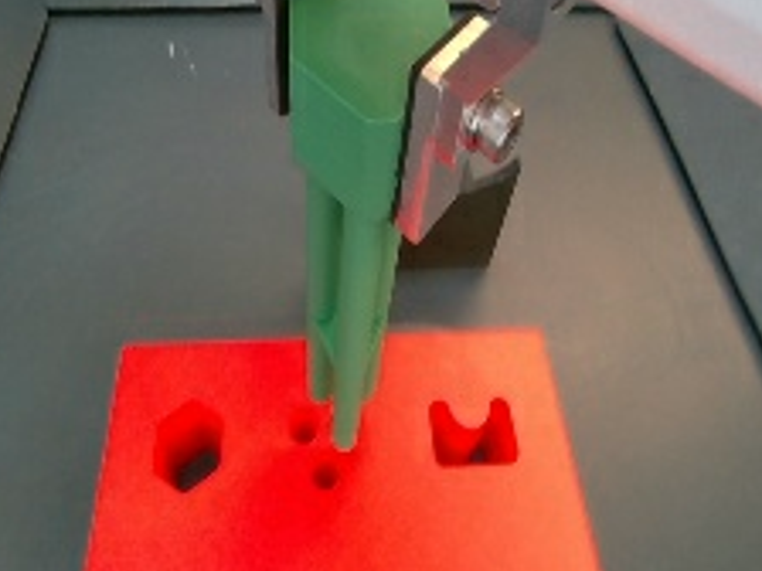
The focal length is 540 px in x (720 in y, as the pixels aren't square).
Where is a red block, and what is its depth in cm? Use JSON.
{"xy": [457, 538], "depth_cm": 24.2}
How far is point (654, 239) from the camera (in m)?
0.386
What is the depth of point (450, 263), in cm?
36.9
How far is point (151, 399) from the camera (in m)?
0.271
